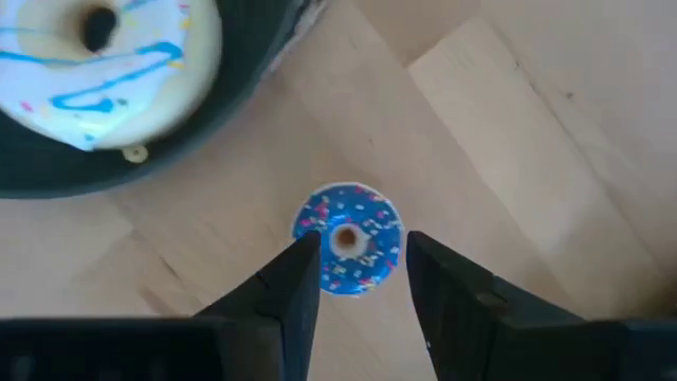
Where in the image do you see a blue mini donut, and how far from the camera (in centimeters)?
(347, 238), 14.7 centimeters

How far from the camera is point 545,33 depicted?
16.3cm

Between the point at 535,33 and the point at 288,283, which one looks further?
the point at 535,33

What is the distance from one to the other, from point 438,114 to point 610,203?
0.10 m

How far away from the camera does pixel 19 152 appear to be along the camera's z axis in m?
0.13

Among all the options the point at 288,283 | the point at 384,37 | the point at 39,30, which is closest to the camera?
the point at 288,283

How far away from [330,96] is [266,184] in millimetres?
51

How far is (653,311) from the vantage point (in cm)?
17.9

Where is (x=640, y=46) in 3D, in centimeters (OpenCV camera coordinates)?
(14.6, -7.0, 16.7)

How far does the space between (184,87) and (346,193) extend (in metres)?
0.07

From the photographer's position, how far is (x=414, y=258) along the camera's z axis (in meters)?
0.10

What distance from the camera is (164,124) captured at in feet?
0.40

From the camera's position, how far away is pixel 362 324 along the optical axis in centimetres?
17.0

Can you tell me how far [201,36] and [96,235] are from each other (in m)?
0.11

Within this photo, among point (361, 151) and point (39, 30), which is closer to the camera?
point (39, 30)

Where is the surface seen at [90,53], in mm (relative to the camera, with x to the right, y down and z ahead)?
(-84, -45, 114)

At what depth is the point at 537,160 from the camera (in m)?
0.17

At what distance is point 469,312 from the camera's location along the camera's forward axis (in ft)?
0.23
